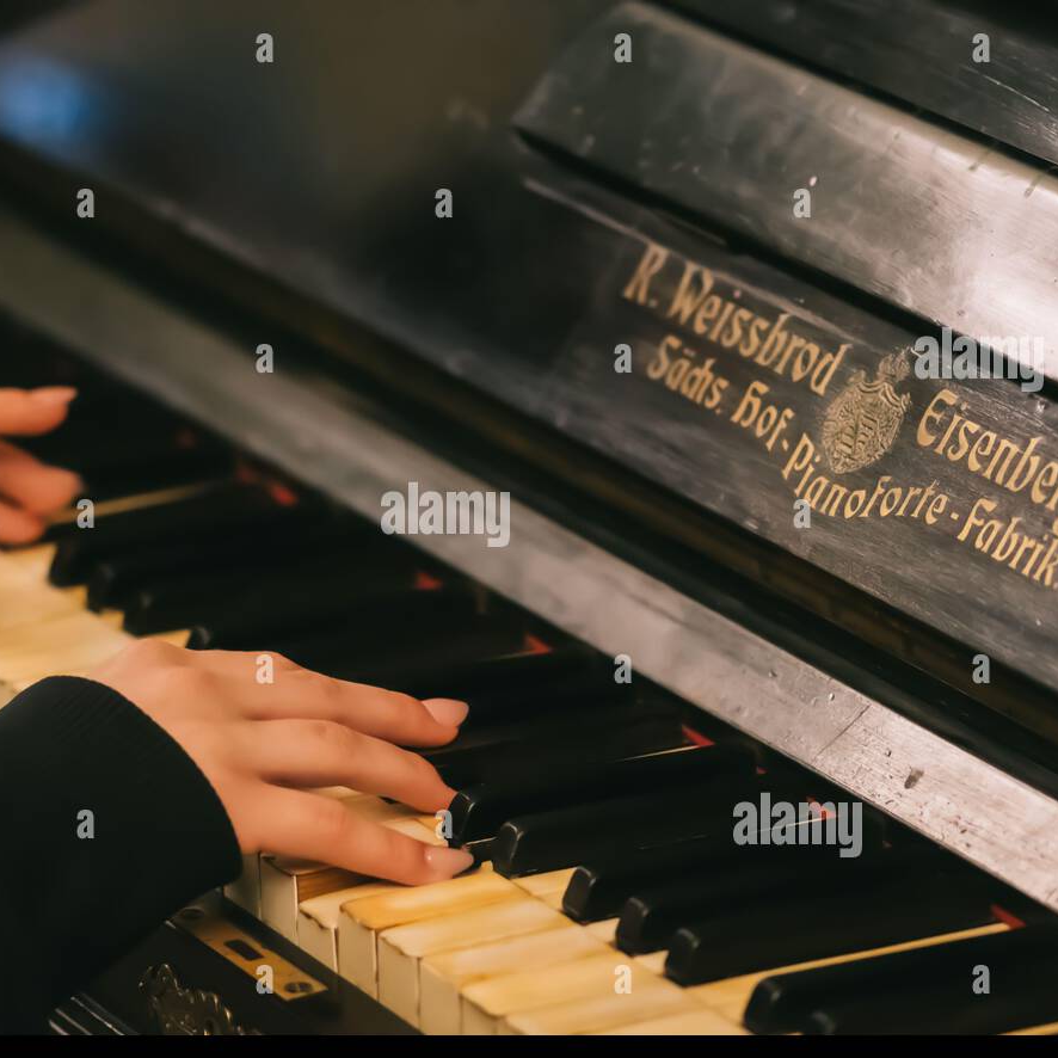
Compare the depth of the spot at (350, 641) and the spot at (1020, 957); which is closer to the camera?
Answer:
the spot at (1020, 957)
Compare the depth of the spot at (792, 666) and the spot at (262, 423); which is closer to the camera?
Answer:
the spot at (792, 666)
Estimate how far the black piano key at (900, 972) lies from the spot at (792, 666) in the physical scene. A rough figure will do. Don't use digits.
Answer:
one hundred fifteen millimetres
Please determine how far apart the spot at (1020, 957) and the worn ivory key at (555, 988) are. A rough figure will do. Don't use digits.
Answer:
one hundred twelve millimetres
